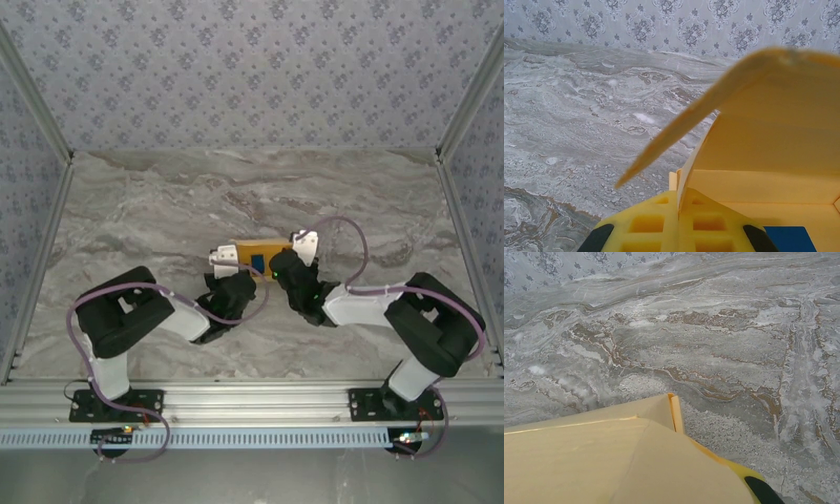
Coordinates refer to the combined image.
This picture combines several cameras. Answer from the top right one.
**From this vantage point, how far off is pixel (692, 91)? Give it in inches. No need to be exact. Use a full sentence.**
Pixel (692, 91) has a depth from the camera of 13 inches.

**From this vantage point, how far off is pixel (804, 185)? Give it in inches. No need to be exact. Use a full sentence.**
Pixel (804, 185) has a depth from the camera of 6 inches.

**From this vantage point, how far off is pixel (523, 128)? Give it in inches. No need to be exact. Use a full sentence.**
Pixel (523, 128) has a depth from the camera of 9 inches.

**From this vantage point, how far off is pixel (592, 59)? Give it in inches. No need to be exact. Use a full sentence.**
Pixel (592, 59) has a depth from the camera of 16 inches.

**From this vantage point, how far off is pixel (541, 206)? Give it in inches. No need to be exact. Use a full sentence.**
Pixel (541, 206) has a depth from the camera of 7 inches.

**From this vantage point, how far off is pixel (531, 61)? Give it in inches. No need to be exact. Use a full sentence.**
Pixel (531, 61) has a depth from the camera of 15 inches.

